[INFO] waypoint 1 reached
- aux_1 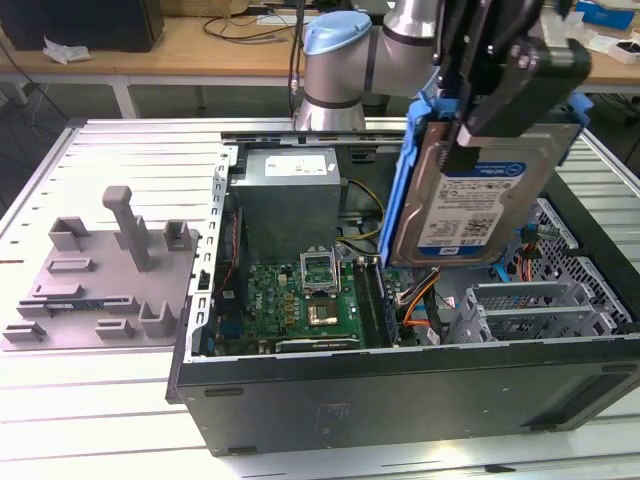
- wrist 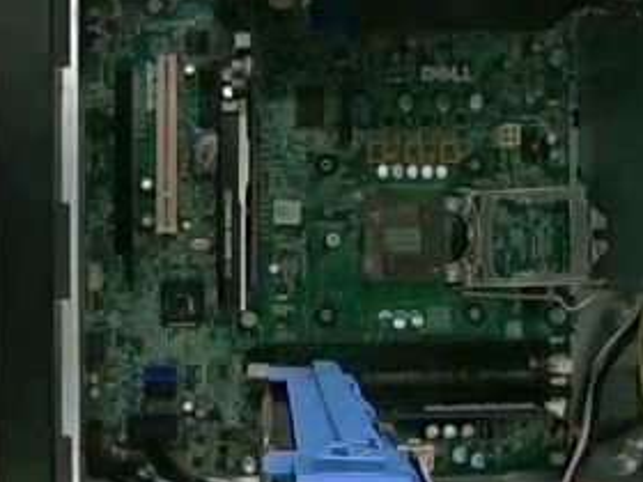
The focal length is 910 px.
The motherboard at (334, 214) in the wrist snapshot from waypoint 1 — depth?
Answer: 18.1 inches
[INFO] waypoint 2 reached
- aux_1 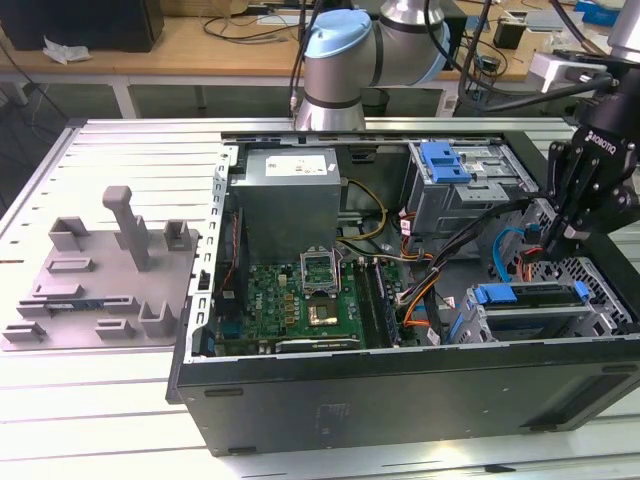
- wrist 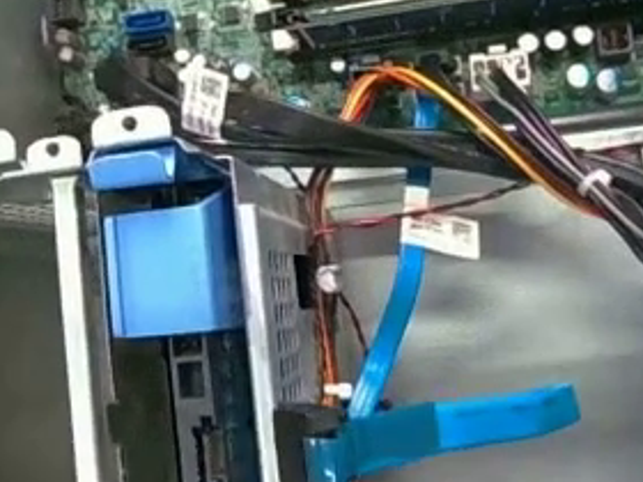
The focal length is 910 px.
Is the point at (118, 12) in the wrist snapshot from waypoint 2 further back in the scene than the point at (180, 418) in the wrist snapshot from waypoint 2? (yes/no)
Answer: Yes
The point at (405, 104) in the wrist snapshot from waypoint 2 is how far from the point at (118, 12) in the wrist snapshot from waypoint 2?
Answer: 4.8 inches
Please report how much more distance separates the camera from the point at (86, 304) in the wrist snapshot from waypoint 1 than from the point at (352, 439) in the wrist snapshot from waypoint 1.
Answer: 10.9 inches
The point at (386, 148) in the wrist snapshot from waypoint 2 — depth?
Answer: 10.5 inches
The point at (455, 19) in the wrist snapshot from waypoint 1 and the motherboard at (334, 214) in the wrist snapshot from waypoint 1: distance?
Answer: 4.6 inches
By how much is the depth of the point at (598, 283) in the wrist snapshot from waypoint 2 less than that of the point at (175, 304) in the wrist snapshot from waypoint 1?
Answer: 4.6 inches
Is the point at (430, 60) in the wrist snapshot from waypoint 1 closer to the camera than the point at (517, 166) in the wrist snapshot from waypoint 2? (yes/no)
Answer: No
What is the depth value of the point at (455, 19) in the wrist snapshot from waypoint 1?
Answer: 15.4 inches
